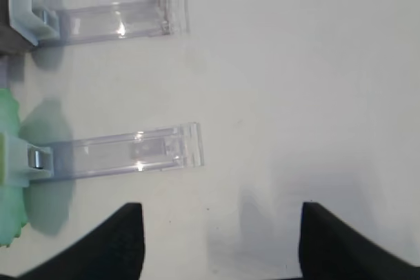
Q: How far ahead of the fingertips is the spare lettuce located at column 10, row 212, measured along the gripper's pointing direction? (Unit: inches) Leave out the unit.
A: 4.4
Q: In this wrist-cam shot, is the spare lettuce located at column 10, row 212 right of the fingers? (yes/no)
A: no
